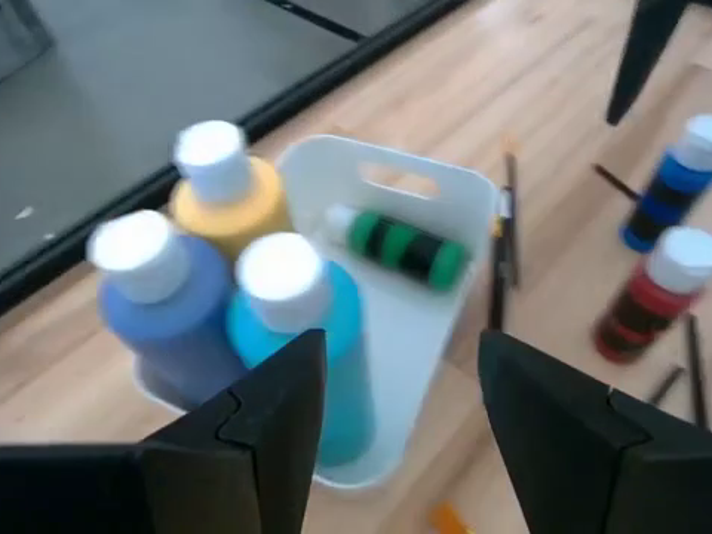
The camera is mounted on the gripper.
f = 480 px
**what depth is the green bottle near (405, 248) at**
12.6 in

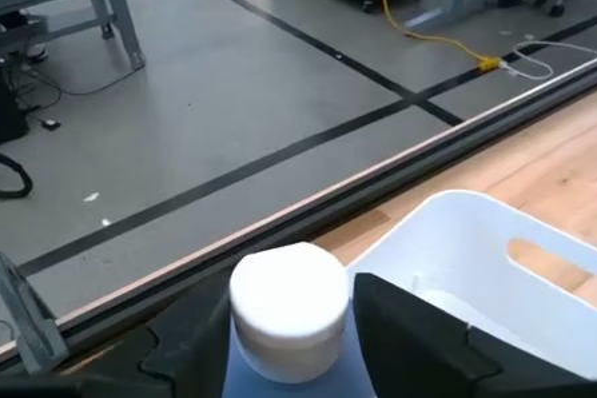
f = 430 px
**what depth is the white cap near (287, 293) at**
3.6 in

